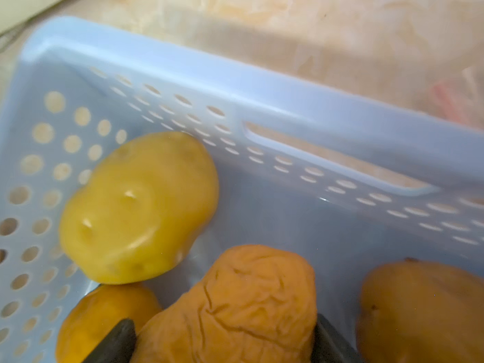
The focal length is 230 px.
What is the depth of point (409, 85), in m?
0.134
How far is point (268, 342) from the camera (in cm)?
7.2
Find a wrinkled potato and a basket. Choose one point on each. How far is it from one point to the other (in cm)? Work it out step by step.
Wrinkled potato: pixel (222, 353), depth: about 6.8 cm
Basket: pixel (440, 191), depth: about 7.6 cm
Gap across the image: about 8.5 cm
Depth gap = 7.6 - 6.8 = 0.8 cm
Straight-line distance = sqrt(gap across the image^2 + depth gap^2) = sqrt(8.5^2 + 0.8^2) = 8.5 cm
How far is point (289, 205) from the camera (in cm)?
14.0
